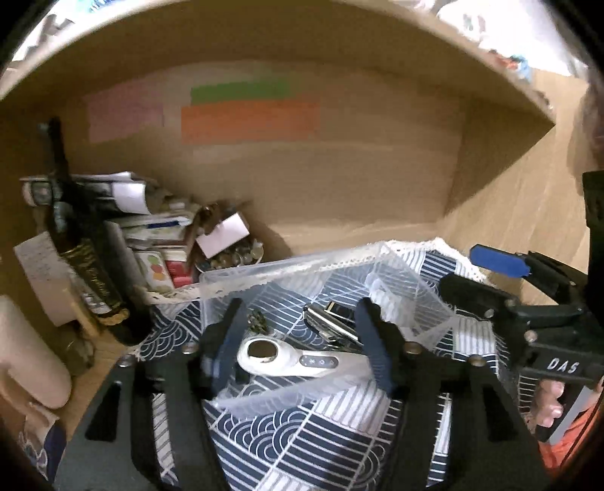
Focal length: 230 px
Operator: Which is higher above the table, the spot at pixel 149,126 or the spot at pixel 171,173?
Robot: the spot at pixel 149,126
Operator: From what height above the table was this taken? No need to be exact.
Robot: around 248 mm
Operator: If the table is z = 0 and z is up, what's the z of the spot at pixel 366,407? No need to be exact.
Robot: around 0 mm
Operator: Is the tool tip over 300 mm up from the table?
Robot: no
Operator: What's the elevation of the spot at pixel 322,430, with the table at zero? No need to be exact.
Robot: around 0 mm
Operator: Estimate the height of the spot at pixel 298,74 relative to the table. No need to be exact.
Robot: around 287 mm
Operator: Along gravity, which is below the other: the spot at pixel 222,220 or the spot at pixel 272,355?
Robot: the spot at pixel 272,355
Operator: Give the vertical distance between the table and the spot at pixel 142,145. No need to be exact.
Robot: around 198 mm
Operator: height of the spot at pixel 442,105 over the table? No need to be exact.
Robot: around 289 mm
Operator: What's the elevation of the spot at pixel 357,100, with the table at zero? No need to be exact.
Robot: around 256 mm
